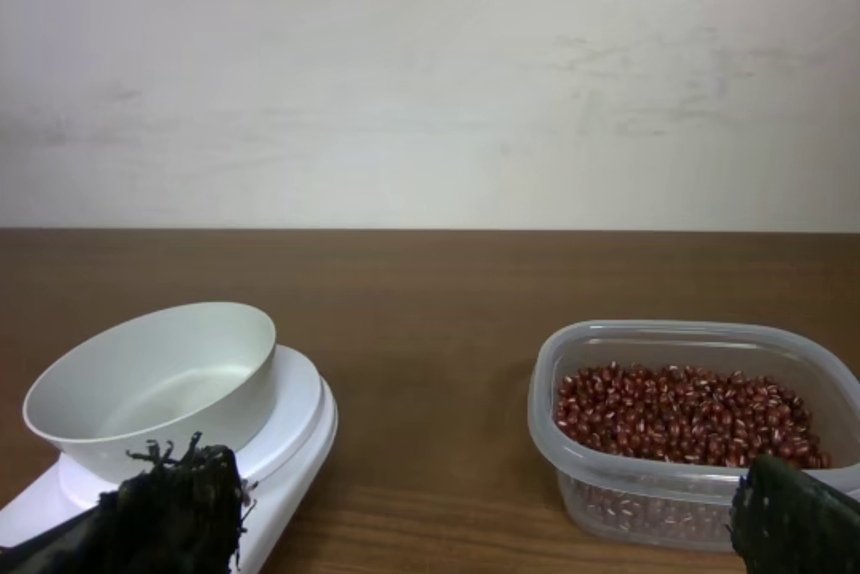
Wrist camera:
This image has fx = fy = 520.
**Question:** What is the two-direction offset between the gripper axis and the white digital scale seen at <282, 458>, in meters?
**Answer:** The gripper should go 0.118 meters left and 0.132 meters down.

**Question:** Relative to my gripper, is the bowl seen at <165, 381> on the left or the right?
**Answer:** Left.

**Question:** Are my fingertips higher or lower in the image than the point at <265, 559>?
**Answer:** The fingertips are higher in the image.

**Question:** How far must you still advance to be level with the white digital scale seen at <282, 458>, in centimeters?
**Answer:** Looks like 14.5 centimeters.

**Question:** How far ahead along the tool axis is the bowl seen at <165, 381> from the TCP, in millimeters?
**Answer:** Approx. 199 millimeters.

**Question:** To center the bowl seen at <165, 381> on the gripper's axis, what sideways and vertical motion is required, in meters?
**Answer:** To line the gripper up with the bowl seen at <165, 381> in its own frame, it should move 0.211 meters left and 0.119 meters down.

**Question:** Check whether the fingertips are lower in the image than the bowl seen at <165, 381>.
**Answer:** Yes.

